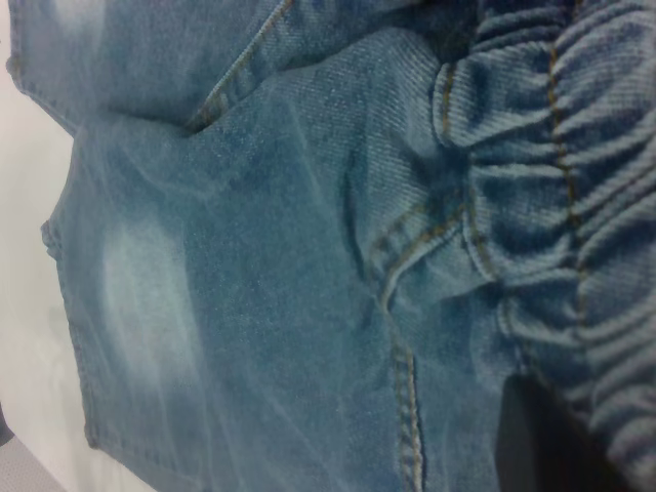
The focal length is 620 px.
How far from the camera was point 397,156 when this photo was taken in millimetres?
195

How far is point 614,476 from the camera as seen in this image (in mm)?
105
